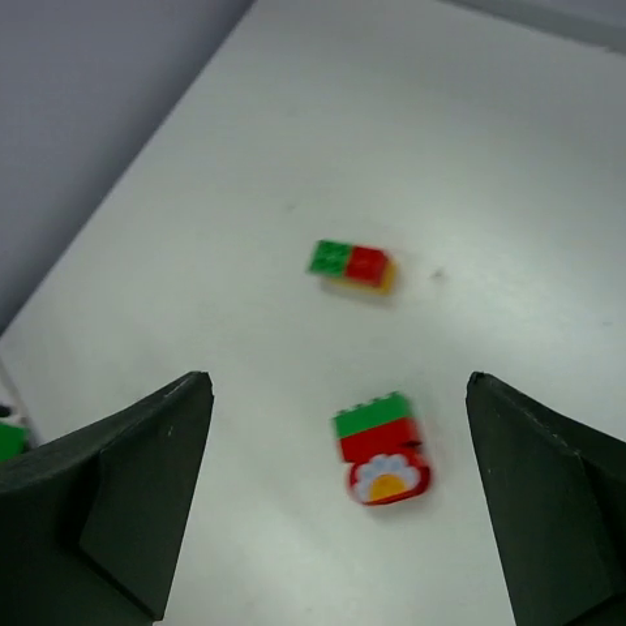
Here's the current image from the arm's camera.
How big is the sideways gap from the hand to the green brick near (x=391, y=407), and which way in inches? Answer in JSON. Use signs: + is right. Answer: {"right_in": 1.7}
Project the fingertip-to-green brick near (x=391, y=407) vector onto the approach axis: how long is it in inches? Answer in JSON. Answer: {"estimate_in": 5.2}
